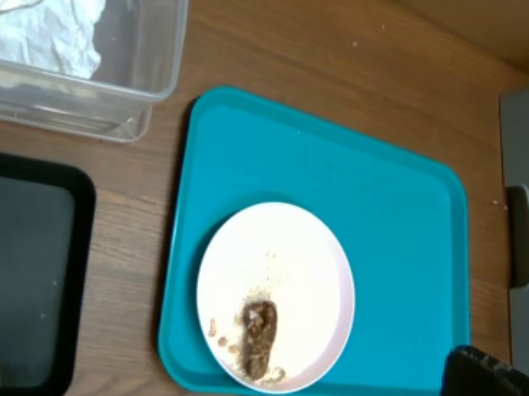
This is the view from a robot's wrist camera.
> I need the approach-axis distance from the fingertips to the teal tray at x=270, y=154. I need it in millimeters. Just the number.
413
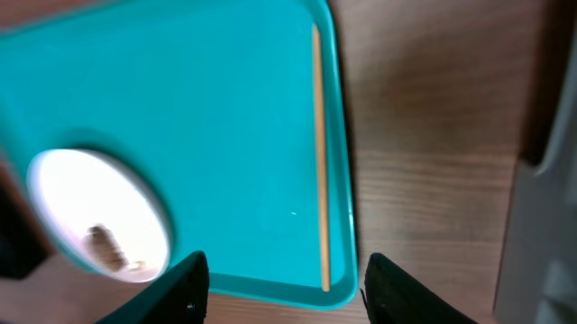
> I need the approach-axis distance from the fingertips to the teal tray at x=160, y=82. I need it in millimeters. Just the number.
176
